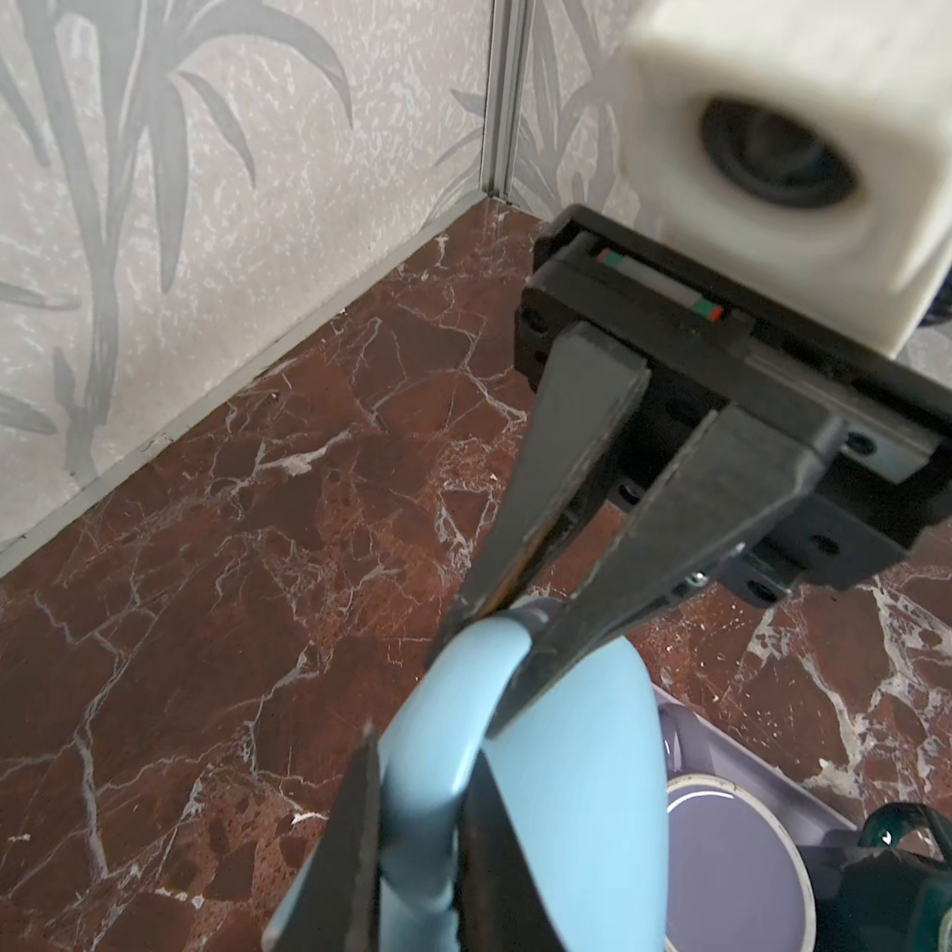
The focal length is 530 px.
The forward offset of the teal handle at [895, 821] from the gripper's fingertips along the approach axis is 11.5 cm.
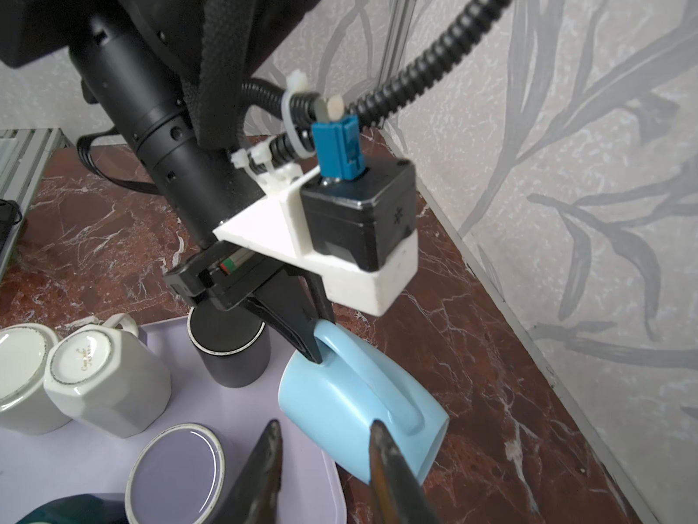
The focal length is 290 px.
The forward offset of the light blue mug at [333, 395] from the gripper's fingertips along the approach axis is 7.9 cm.
